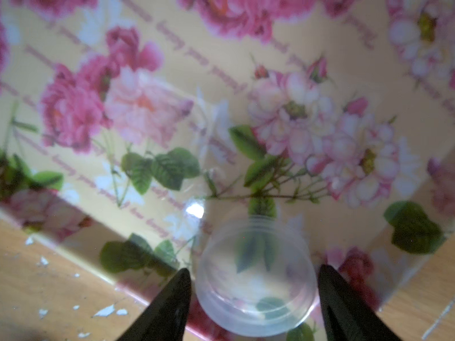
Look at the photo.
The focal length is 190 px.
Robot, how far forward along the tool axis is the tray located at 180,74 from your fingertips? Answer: Approximately 2.3 centimeters.
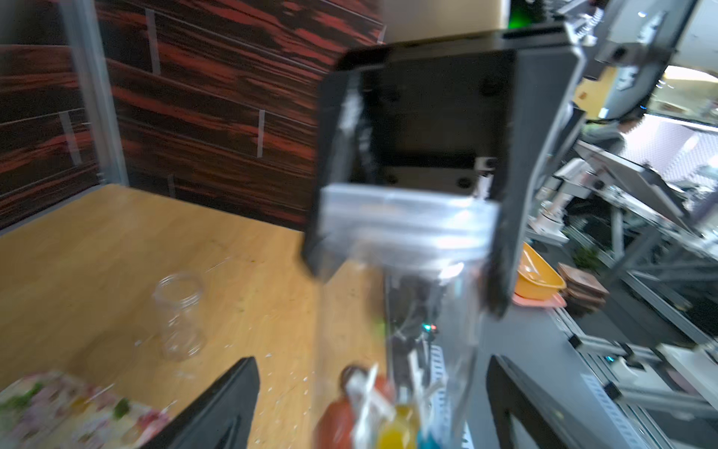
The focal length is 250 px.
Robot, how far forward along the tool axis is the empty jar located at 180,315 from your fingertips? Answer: Approximately 18.2 centimeters.
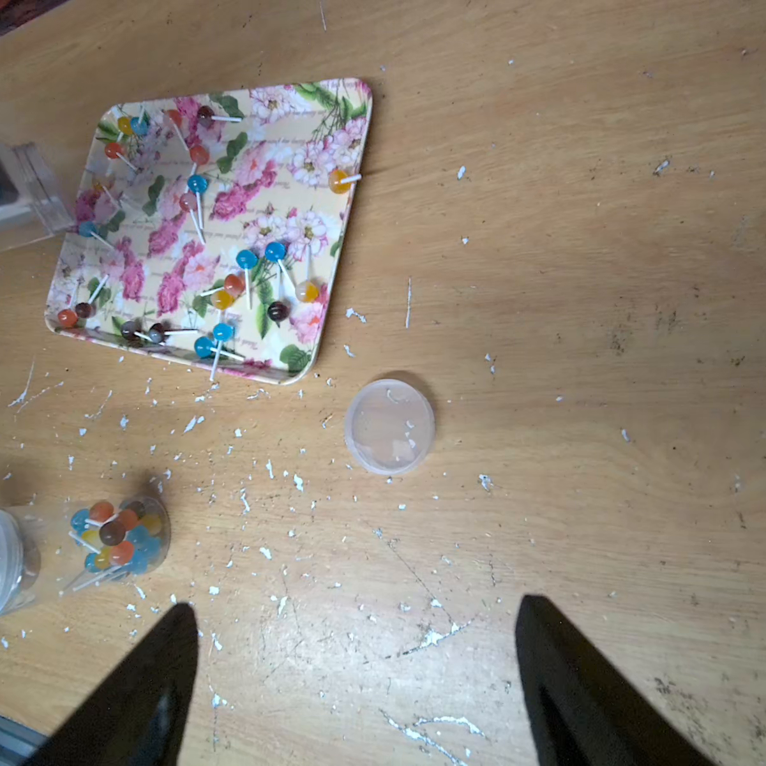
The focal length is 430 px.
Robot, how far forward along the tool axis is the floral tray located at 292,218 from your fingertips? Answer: Approximately 27.7 centimeters.
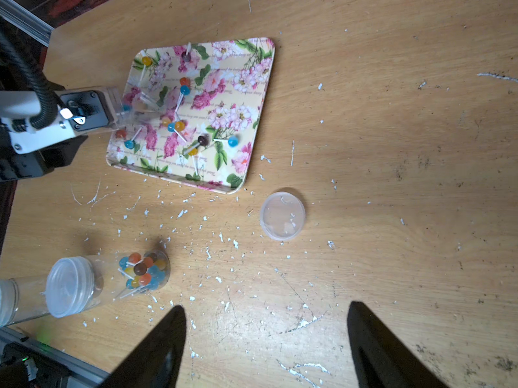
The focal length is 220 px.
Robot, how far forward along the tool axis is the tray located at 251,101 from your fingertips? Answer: Approximately 27.0 centimeters.
